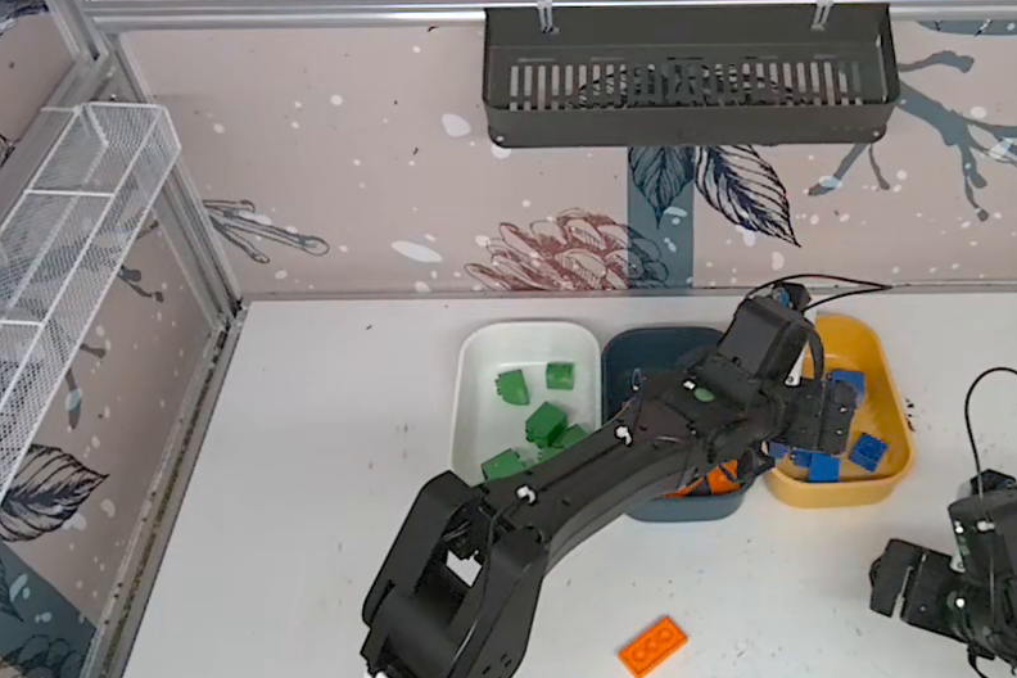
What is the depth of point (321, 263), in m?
1.23
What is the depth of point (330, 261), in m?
1.23
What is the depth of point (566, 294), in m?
1.27
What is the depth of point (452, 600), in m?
0.58
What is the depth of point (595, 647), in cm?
91.6
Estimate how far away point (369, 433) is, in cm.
109.9
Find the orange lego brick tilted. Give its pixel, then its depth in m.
(661, 640), 0.920 m
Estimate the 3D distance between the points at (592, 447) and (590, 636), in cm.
35.2
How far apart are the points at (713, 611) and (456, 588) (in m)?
0.42
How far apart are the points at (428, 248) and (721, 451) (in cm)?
65.1
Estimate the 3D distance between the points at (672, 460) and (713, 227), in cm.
60.1
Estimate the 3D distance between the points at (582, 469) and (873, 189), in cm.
70.9
